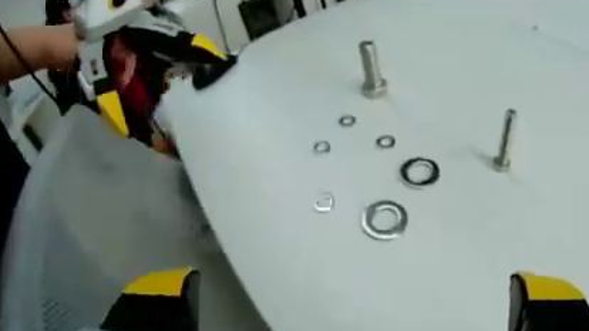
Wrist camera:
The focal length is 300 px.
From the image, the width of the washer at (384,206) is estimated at 4 cm.
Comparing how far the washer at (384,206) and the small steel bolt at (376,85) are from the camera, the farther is the small steel bolt.
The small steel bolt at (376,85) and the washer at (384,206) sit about 16 cm from each other.
